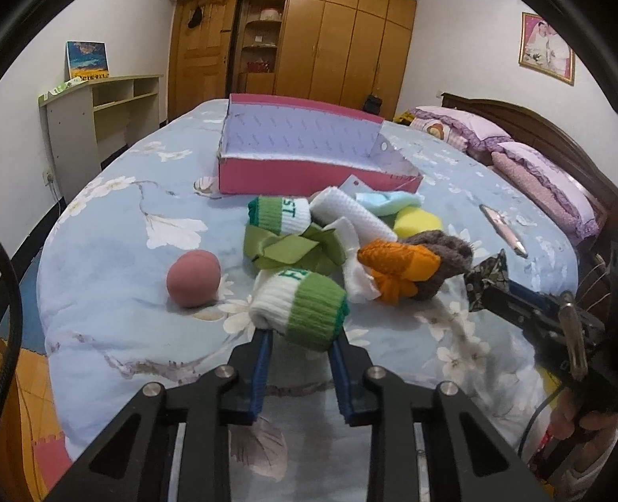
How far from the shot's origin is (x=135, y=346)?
11.6cm

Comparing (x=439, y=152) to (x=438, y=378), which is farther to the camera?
(x=439, y=152)

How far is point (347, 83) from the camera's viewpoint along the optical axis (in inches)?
96.23

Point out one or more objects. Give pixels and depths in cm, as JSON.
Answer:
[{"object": "orange pouch", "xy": [398, 266], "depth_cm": 15.8}, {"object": "white rolled cloth", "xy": [353, 216], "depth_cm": 20.1}, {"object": "pink ball", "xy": [193, 277], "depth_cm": 15.0}, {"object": "green ribbon", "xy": [293, 250], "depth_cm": 17.6}, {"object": "green-and-white knitted cuff", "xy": [299, 305], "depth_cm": 10.3}, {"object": "flowered bedspread", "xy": [120, 310], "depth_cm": 13.3}]

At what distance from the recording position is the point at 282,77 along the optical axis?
7.516 ft

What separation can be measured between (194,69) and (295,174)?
11.039 feet

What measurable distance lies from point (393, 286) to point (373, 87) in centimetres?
322.6

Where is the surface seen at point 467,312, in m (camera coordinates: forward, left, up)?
(0.209, -0.167, -0.062)

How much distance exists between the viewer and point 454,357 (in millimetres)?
161

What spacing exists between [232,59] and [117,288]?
345.0 centimetres

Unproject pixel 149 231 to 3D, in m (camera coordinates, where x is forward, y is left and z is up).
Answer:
(0.193, 0.149, 0.020)

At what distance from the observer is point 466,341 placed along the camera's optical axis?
0.18 m

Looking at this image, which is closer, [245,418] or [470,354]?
[245,418]

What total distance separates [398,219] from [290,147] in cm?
23.9

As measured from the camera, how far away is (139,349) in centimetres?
11.5

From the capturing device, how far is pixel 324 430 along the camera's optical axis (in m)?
0.11

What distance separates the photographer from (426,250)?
6.29 inches

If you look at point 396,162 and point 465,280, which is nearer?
point 465,280
